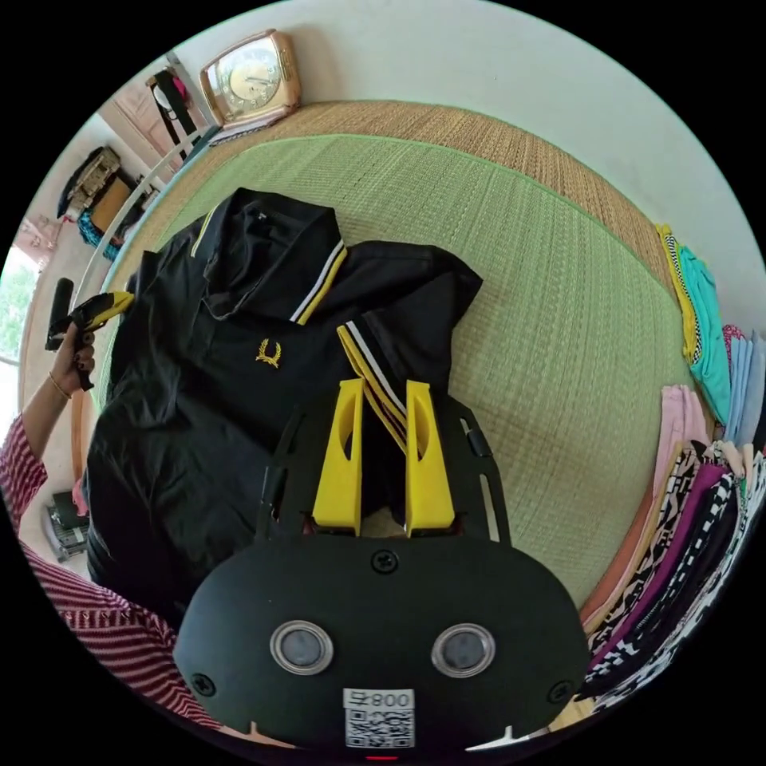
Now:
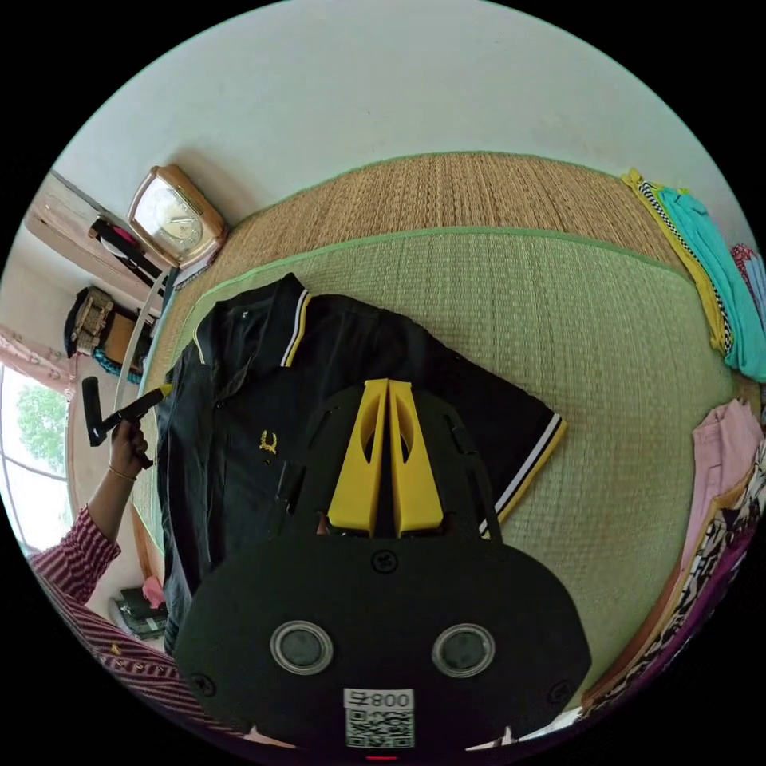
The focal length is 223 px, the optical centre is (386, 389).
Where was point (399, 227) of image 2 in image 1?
[491, 159]
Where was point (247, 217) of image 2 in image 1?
[326, 101]
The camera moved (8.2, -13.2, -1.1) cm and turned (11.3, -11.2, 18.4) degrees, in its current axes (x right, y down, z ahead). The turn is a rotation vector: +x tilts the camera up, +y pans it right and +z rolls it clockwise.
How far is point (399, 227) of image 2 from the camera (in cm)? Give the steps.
Same point in image 1: (491, 159)
Lens distortion: too large to triangulate
Estimated depth ≈ 28.2 cm
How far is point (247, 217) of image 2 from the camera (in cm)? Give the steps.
Same point in image 1: (326, 101)
Lens distortion: too large to triangulate
Estimated depth ≈ 48.1 cm
